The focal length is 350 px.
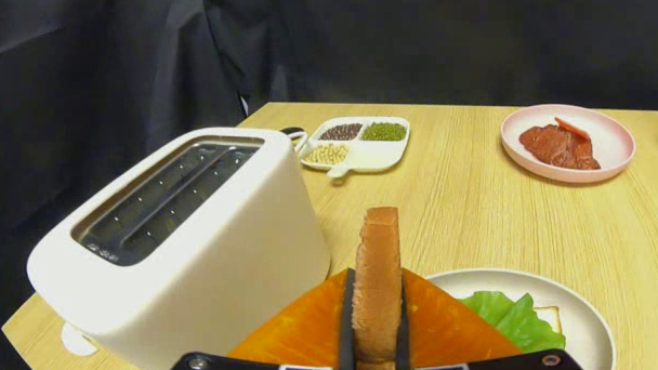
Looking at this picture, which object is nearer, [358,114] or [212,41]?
[358,114]

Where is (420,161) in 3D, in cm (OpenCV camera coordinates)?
(13.4, -3.8, 51.0)

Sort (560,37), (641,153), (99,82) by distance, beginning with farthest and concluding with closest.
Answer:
1. (99,82)
2. (560,37)
3. (641,153)

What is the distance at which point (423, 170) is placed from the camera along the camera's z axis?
0.488 metres

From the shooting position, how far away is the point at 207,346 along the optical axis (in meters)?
0.168

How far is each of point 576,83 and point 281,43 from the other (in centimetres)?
76.8

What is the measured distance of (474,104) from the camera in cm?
74.0

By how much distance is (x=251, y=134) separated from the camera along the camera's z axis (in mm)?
272

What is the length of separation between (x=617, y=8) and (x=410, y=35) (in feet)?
1.523

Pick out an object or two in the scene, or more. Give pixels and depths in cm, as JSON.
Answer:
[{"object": "toaster", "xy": [183, 246], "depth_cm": 16.8}]

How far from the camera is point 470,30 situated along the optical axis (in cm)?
62.7

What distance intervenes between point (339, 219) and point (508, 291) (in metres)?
0.222

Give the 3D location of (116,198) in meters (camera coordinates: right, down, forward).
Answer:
(-0.155, 0.018, 0.226)

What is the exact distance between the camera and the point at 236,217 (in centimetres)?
19.5

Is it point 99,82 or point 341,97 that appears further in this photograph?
point 341,97

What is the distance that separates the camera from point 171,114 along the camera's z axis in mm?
884

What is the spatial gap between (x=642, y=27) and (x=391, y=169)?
1.987 feet

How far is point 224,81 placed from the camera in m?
0.988
